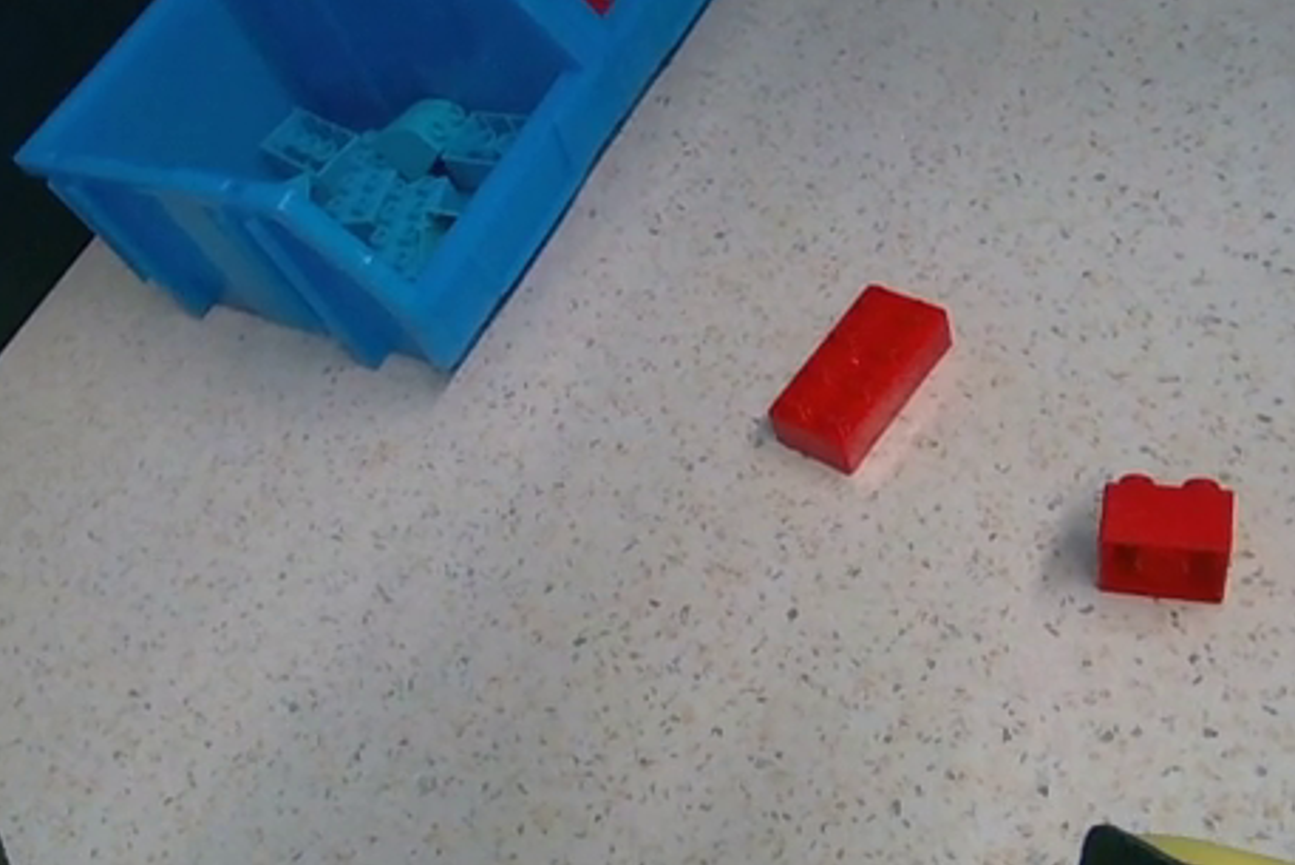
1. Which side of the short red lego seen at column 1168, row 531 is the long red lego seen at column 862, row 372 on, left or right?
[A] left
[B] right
A
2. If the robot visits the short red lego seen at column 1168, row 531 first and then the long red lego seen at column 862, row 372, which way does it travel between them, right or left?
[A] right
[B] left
B
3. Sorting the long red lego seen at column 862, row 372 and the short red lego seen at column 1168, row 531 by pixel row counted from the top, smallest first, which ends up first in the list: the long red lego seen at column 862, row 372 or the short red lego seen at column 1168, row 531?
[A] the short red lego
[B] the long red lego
B
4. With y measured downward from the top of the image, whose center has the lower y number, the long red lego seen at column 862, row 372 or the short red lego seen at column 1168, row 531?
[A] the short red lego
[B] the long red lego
B
